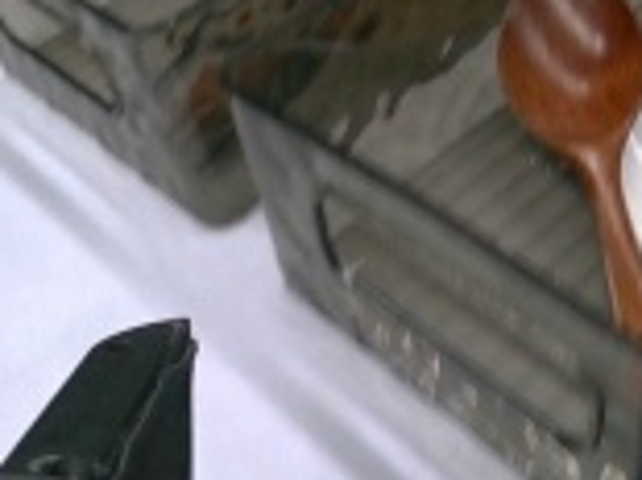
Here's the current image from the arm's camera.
please estimate depth for pixel (606, 382)
Measure in m. Roughly is fine. -> 0.16 m
How far off is pixel (296, 357) from whoever took this picture, in m? Roughly is fine. -> 0.26 m
Tell me how far it is between pixel (217, 51) and pixel (606, 382). Measure in m. Roughly is fine. -> 0.15 m
Report the depth value at pixel (217, 51). Measure in m. Roughly is fine. -> 0.25 m
Guess how far pixel (47, 345) is from the lens. Measure in m. Roughly is fine. -> 0.28 m
How far is pixel (300, 283) from me, looking through this camera, in m? Roughly is fine. -> 0.26 m
